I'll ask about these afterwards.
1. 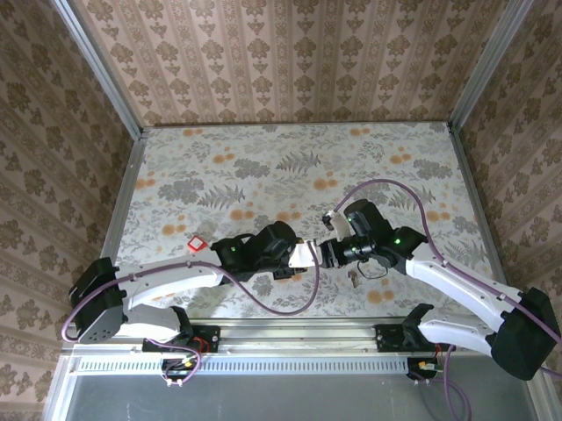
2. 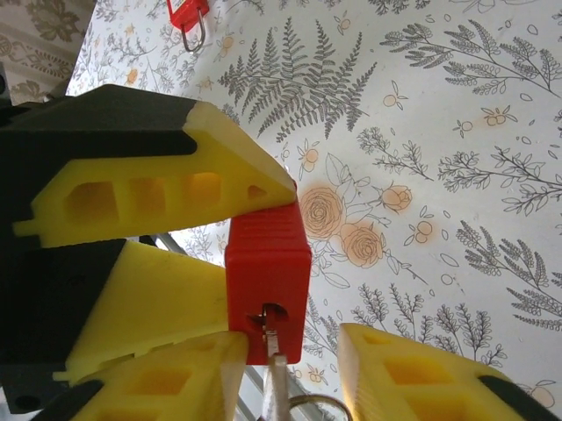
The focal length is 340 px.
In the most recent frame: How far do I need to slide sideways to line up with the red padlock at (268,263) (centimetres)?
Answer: Left 0.5 cm
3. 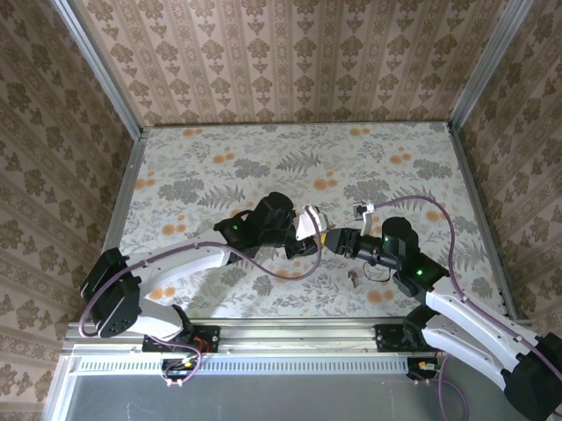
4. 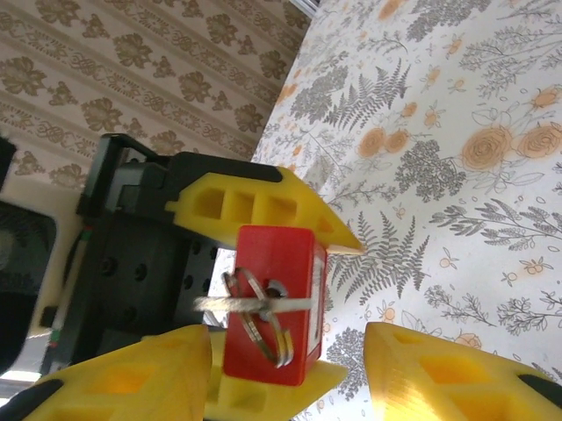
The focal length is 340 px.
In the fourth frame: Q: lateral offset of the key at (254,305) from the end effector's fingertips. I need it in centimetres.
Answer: Left 0.8 cm
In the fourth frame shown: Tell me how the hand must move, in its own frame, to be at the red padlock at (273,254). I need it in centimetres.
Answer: Left 0.4 cm, then up 2.4 cm, then forward 0.6 cm
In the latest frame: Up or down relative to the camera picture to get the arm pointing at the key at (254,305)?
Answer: Up
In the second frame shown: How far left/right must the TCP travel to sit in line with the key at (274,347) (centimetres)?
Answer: Left 0.4 cm
